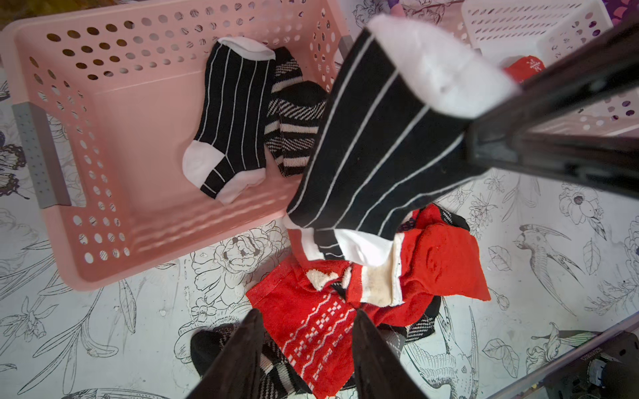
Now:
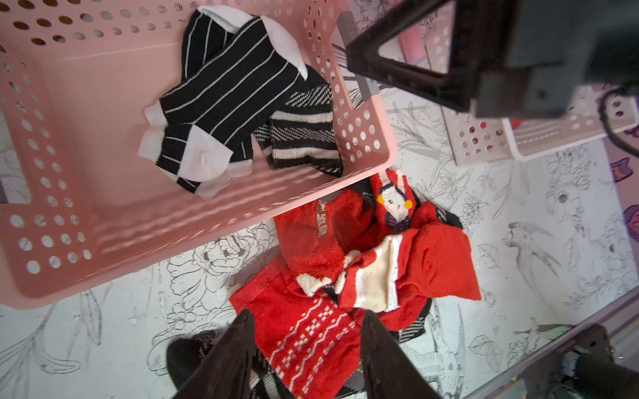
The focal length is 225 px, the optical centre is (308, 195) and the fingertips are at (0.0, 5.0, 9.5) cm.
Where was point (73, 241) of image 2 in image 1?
[116, 240]
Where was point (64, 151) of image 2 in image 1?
[110, 165]
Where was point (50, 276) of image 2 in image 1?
[100, 265]
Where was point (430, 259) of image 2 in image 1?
[434, 257]
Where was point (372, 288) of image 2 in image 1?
[377, 283]
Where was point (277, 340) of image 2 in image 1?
[290, 332]
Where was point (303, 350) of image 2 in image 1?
[313, 342]
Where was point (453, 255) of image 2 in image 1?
[459, 255]
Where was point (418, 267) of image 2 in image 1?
[422, 265]
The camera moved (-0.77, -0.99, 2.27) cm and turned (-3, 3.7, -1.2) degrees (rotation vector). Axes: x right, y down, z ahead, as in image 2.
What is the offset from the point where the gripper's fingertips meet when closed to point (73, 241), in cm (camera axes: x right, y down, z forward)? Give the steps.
Same point in image 1: (116, 240)
Lens distortion: small
Corrected for the turn = (116, 240) rotated by (3, -3.7, 1.2) degrees = (90, 226)
Parallax in x = 90 − 73 = 17 px
Pixels from centre = 90 − 308 = -218 px
Depth = (focal length × move right − pixels from centre × move ahead) ÷ parallax = (225 × (-0.77) − (-218) × 2.27) ÷ 17 = (-173.25 − (-494.86)) ÷ 17 = 321.61 ÷ 17 = 18.9 cm
Right of the camera ≈ -19.9 cm
Down from the camera ≈ 3.7 cm
From the fingertips = (right, down, depth) − fingertips = (-19.9, 3.7, 18.9) − (0.0, 5.0, 9.5) = (-19.9, -1.3, 9.4) cm
Between the fingers? no
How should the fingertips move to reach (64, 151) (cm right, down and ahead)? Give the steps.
Same point in image 1: (110, 165)
Lens distortion: small
Corrected for the turn = (110, 165) rotated by (3, -3.7, 1.2) degrees = (81, 146)
Parallax in x = 81 − 64 = 17 px
Pixels from centre = 81 − 308 = -227 px
Depth = (focal length × move right − pixels from centre × move ahead) ÷ parallax = (225 × (-0.77) − (-227) × 2.27) ÷ 17 = (-173.25 − (-515.29)) ÷ 17 = 342.04 ÷ 17 = 20.1 cm
Right of the camera ≈ -21.9 cm
Down from the camera ≈ -3.7 cm
From the fingertips = (right, down, depth) − fingertips = (-21.9, -3.7, 20.1) − (0.0, 5.0, 9.5) = (-21.9, -8.7, 10.6) cm
Between the fingers? no
